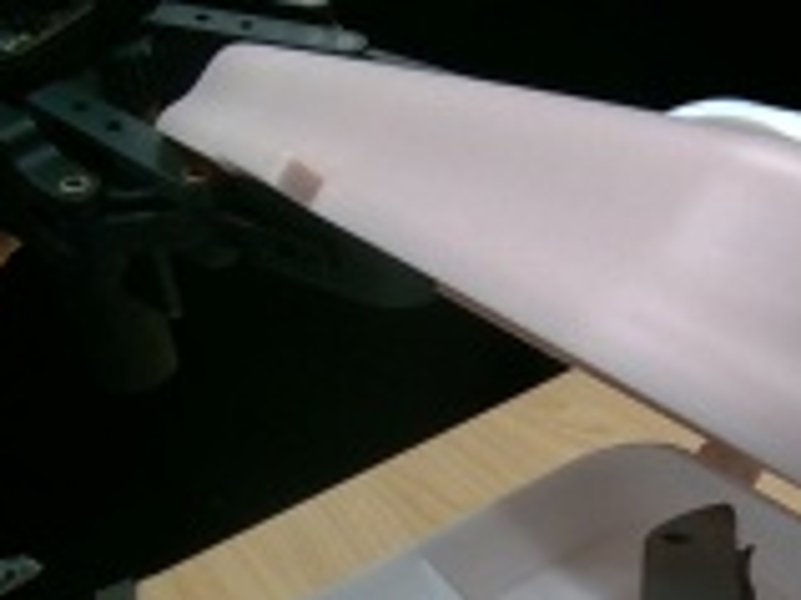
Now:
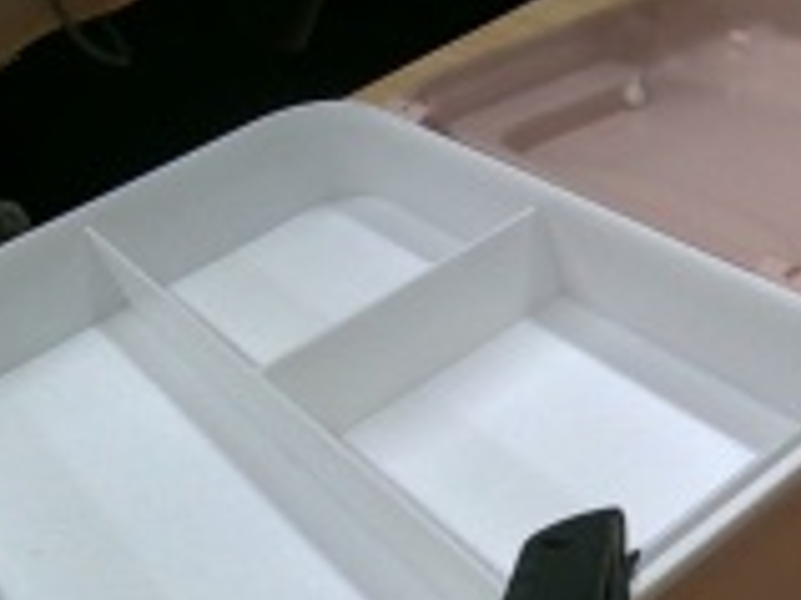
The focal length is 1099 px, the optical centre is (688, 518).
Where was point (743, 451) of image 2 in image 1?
out of view
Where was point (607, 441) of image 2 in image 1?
out of view
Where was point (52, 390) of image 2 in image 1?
out of view
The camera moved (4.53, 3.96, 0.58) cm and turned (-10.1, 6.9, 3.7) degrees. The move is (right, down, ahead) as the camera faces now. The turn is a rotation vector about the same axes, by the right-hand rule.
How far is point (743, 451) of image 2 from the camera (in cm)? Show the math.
Match in image 1: out of view, so can't triangulate
Depth by eye ≈ 21.3 cm
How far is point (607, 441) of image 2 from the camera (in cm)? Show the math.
Match in image 1: out of view, so can't triangulate
Depth by eye ≈ 22.4 cm
